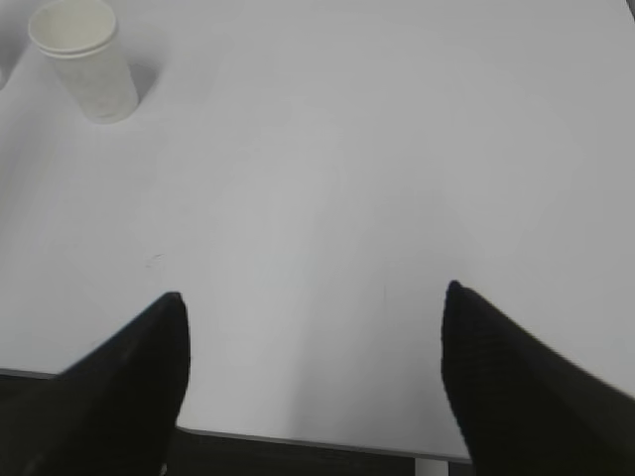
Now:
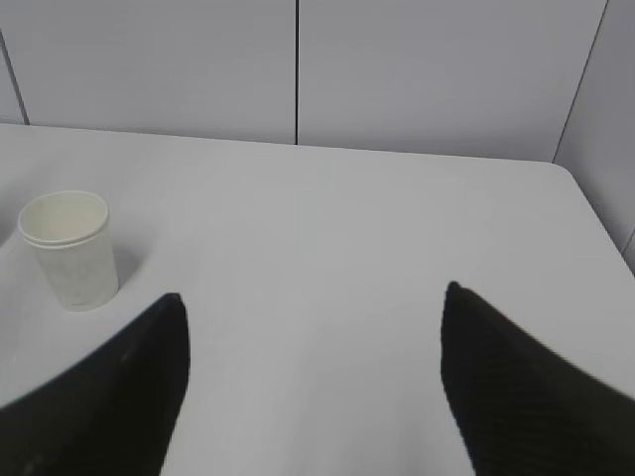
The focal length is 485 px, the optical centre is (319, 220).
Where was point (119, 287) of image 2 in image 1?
[139, 101]
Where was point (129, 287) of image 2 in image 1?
[148, 100]
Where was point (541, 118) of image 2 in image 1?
out of view
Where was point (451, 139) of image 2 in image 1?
out of view
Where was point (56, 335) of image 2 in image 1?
[86, 145]
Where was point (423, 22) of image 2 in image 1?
out of view
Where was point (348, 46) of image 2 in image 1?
out of view
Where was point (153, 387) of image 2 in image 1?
on the gripper
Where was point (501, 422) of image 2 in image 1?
on the gripper
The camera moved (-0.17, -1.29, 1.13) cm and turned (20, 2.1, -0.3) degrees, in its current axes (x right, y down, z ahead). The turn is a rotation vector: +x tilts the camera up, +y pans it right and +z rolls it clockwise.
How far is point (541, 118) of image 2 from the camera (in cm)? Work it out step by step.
Same point in image 1: out of view, so can't triangulate
Depth by eye ≈ 71.1 cm
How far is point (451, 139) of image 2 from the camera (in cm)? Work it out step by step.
Same point in image 1: out of view, so can't triangulate
Depth by eye ≈ 73.2 cm
